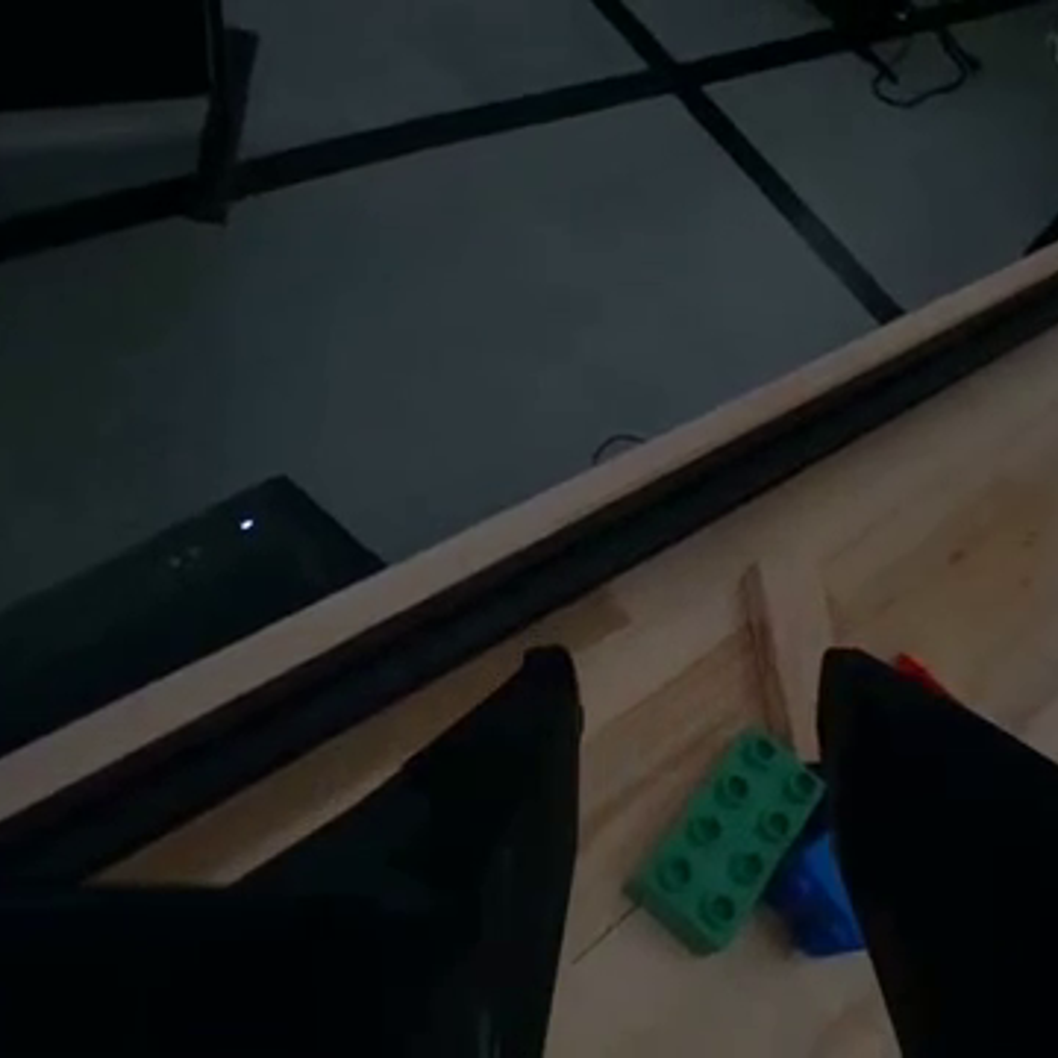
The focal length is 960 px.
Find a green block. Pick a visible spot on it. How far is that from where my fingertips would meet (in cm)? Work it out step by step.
Where the fingertips would meet: at (711, 704), depth: about 11.0 cm
Green block: at (697, 883), depth: about 27.6 cm
Forward = object depth - fingertip depth = 27.6 - 11.0 = 16.6 cm
Right of the fingertips: about 1.1 cm
Down from the fingertips: about 8.1 cm
Straight-line distance = sqrt(forward^2 + right^2 + down^2) = sqrt(16.6^2 + 1.1^2 + 8.1^2) = 18.5 cm
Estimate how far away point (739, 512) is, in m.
0.371
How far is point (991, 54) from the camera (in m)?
2.307
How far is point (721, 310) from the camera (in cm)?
161.7
